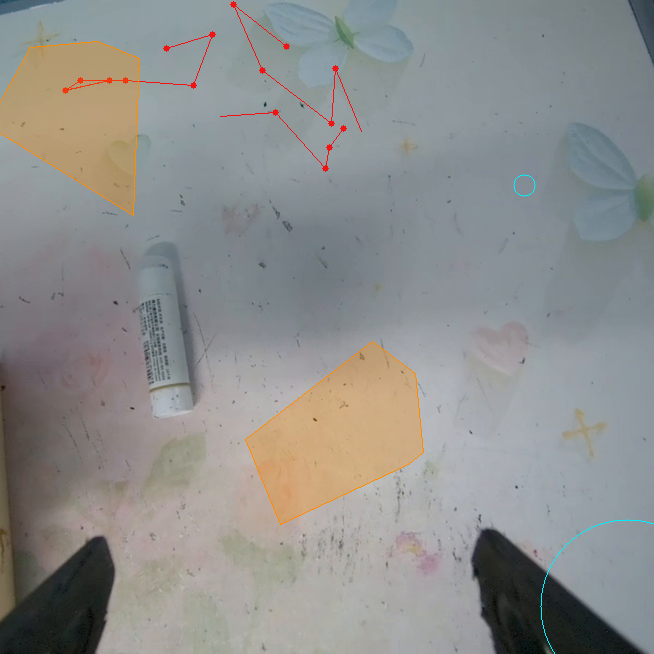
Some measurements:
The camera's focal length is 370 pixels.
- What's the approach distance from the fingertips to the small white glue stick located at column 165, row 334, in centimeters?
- around 14.7 centimetres
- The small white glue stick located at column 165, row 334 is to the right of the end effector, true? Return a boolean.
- false
